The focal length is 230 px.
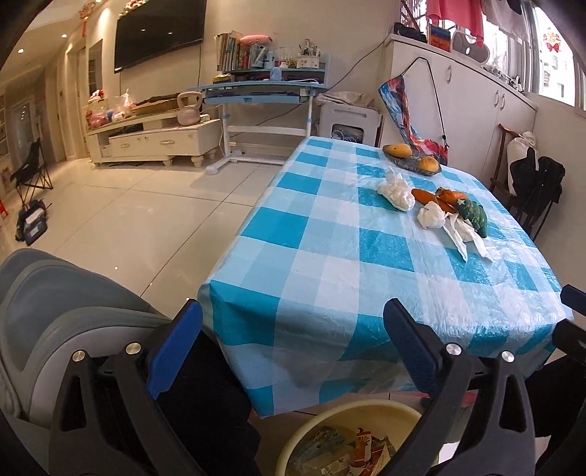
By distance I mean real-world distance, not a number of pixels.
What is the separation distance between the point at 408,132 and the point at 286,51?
0.964 metres

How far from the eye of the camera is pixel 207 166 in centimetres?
149.4

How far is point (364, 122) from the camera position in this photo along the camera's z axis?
3.835ft

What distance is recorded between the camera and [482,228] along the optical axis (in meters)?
0.237

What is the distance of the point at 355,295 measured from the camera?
0.541 ft

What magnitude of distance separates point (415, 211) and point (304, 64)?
1345mm

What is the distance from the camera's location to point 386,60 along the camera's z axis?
978mm

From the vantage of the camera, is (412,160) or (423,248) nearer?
(423,248)

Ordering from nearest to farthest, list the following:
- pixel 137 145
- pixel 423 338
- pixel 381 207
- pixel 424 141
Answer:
pixel 423 338 < pixel 381 207 < pixel 424 141 < pixel 137 145

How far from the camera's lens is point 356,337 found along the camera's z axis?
0.476 feet

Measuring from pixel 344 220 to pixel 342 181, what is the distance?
0.114 meters

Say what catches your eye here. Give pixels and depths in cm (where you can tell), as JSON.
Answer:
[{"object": "blue-checked table", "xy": [330, 264], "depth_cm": 19.1}, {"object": "grey padded chair", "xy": [55, 311]}, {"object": "smaller wad", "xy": [431, 216], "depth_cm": 24.6}]

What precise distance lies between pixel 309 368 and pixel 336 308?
7.3 centimetres

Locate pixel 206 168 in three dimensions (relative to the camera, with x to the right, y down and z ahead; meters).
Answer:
(-0.566, -0.462, 1.381)

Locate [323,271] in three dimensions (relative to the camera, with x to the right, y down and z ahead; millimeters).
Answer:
(27, 27, 183)

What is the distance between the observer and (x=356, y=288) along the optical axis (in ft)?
0.560

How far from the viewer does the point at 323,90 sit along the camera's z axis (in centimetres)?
121.1

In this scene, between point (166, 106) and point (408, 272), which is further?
point (166, 106)
